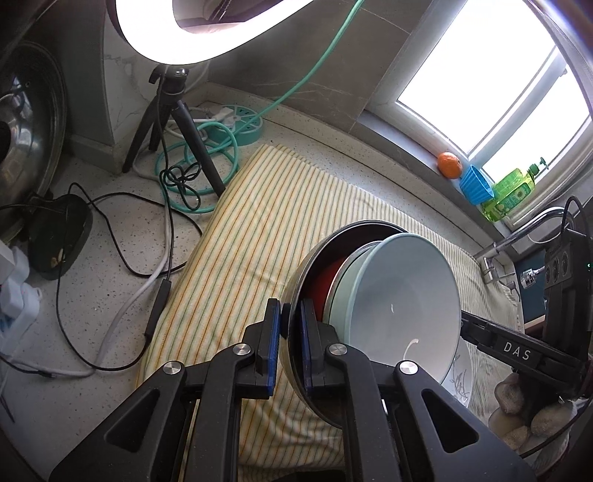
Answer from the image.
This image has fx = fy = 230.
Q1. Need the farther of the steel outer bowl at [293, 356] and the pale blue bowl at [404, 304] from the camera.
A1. pale blue bowl

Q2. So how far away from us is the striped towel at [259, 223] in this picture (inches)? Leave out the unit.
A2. 11.1

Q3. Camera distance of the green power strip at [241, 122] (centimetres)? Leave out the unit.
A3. 38.1

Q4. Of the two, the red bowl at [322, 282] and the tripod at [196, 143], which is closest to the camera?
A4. red bowl

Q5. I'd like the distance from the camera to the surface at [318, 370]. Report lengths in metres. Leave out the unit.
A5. 0.071

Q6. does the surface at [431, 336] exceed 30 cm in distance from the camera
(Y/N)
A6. N.

